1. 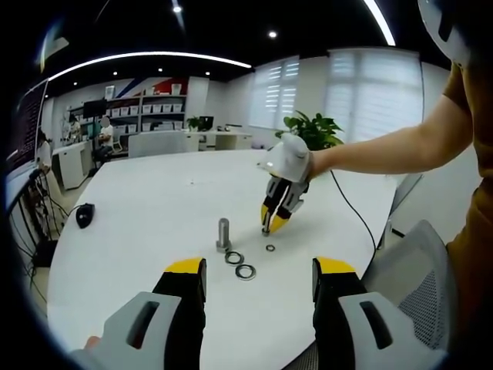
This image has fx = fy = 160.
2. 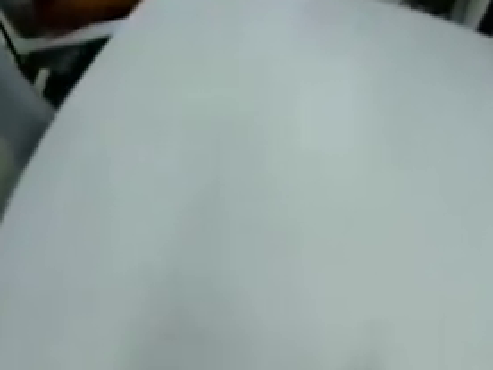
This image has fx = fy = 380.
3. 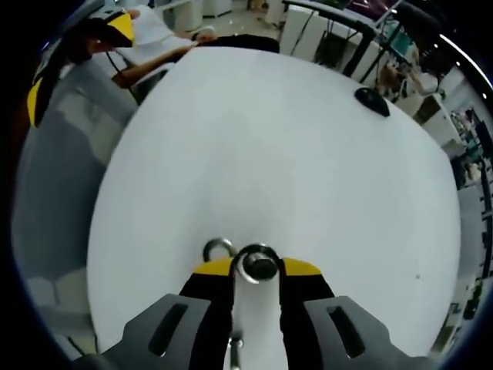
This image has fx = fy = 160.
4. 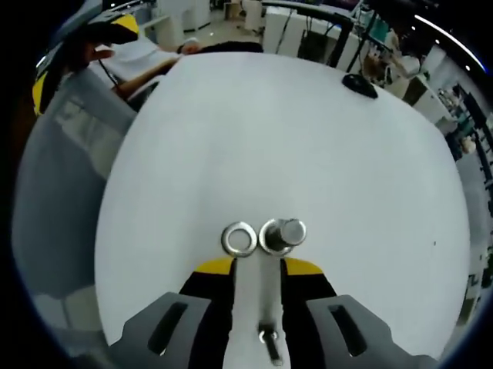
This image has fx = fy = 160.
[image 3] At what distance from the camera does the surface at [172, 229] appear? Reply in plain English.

Roughly 0.5 ft from the viewpoint.

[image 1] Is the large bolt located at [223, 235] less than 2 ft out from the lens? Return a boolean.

True

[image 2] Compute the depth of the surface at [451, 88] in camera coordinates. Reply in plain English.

Looks like 1.0 ft.

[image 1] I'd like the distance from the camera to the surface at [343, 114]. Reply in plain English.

Estimated at 6.9 ft.

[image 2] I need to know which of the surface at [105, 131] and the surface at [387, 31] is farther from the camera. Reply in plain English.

The surface at [387, 31] is more distant.

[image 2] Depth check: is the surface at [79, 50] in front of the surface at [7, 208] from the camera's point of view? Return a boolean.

False

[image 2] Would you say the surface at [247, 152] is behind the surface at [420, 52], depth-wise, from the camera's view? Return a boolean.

False

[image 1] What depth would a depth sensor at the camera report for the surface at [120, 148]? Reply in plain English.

Somewhere near 9.5 ft.

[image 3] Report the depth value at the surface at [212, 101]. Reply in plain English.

Maybe 0.7 ft.

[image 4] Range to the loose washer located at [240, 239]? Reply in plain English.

I'd estimate 0.5 ft.

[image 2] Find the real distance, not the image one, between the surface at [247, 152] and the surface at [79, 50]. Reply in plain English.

Estimated: 1.7 ft.

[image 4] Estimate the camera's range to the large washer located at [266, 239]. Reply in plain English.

It's roughly 0.5 ft from the lens.

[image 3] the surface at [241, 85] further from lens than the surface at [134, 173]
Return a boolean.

True

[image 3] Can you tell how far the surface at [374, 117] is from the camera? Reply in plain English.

I'd say 0.9 ft.

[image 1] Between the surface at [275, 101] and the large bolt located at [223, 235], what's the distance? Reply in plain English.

Close to 12.0 ft.

